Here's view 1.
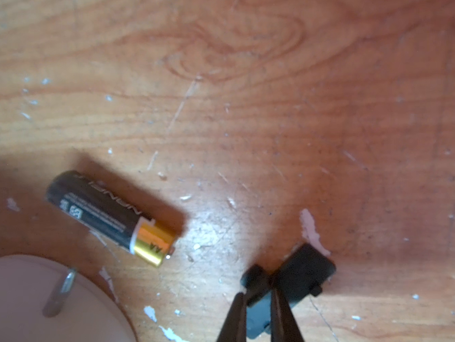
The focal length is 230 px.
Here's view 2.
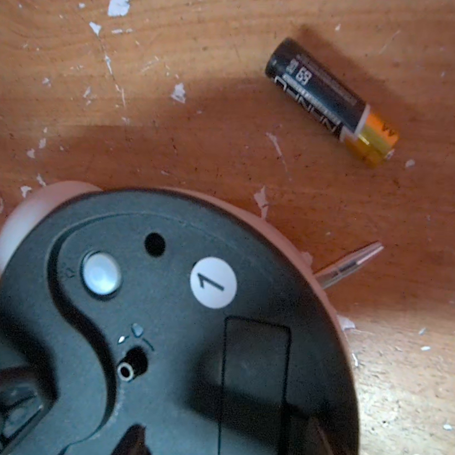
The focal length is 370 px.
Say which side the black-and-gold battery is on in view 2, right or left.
right
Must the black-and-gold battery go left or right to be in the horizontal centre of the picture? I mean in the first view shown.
right
